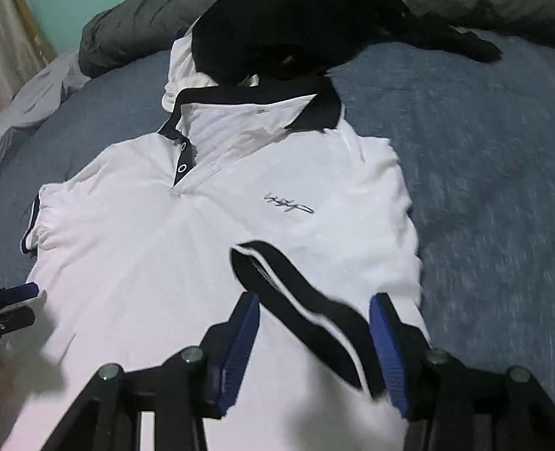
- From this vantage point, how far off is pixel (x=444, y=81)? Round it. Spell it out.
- Twenty-eight centimetres.
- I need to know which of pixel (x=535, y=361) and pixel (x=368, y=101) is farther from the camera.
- Pixel (x=368, y=101).
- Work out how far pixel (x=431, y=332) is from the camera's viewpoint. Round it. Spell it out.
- Fifteen centimetres.
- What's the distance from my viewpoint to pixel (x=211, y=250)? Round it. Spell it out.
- Twenty-one centimetres.
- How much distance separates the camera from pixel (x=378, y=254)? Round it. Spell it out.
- Seventeen centimetres.
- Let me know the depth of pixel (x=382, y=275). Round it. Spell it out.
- Sixteen centimetres.
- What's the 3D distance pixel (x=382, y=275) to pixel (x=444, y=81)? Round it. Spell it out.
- Twenty-eight centimetres.
